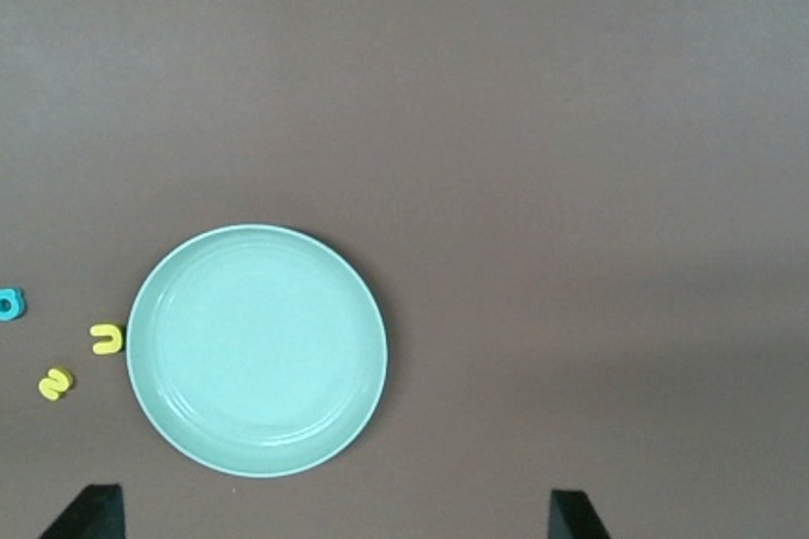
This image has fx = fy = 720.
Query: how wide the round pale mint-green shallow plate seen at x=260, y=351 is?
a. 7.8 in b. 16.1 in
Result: a.
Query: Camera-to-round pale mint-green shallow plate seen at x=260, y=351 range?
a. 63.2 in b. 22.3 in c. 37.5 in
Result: b.
